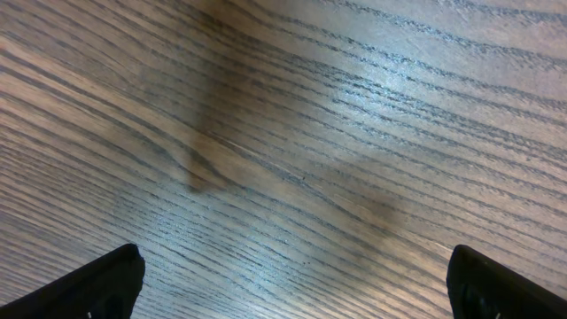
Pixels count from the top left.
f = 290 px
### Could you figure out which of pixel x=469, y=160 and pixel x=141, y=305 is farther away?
pixel x=141, y=305

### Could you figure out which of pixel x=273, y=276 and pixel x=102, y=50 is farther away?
pixel x=273, y=276

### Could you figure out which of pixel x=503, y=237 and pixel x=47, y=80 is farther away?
pixel x=503, y=237

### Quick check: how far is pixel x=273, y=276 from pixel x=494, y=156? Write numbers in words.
eleven centimetres

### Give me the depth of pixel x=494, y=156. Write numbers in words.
twelve centimetres

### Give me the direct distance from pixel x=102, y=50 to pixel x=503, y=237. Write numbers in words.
eighteen centimetres

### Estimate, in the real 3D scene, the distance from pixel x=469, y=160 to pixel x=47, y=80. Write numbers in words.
seventeen centimetres

